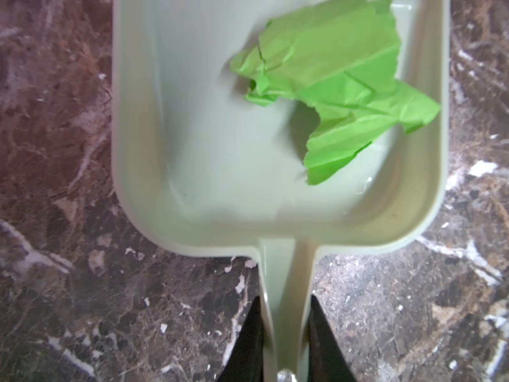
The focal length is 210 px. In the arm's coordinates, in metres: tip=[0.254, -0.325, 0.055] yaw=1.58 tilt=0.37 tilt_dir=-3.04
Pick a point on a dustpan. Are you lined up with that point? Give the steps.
Dustpan: at (231, 178)
Where the gripper would land: (283, 309)
Offset right in the image: about -0.026 m
Offset up in the image: about 0.052 m
Image right, in the arm's axes = (cos(yaw), sin(yaw)) = (cos(1.58), sin(1.58)) = (-0.009, 1.000)
Image up, in the arm's axes = (-sin(yaw), cos(yaw)) = (-1.000, -0.009)
Move = offset right * image right + offset up * image up = -0.026 * (-0.009, 1.000) + 0.052 * (-1.000, -0.009) = (-0.052, -0.026) m
New position = tip + move = (0.254, -0.325) + (-0.052, -0.026) = (0.202, -0.351) m
Length of the move = sqrt((-0.052)^2 + (-0.026)^2) = 0.058 m
Lined up (within 0.02 m)? 0.058 >= 0.02, so no
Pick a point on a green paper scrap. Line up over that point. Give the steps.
Green paper scrap: at (322, 59)
Where the gripper would land: (283, 309)
Offset right in the image: about 0.015 m
Offset up in the image: about 0.095 m
Image right, in the arm's axes = (cos(yaw), sin(yaw)) = (cos(1.58), sin(1.58)) = (-0.009, 1.000)
Image up, in the arm's axes = (-sin(yaw), cos(yaw)) = (-1.000, -0.009)
Move = offset right * image right + offset up * image up = 0.015 * (-0.009, 1.000) + 0.095 * (-1.000, -0.009) = (-0.095, 0.014) m
New position = tip + move = (0.254, -0.325) + (-0.095, 0.014) = (0.159, -0.311) m
Length of the move = sqrt((-0.095)^2 + 0.014^2) = 0.096 m
Lined up before the move (within 0.02 m)? 0.096 >= 0.02, so no
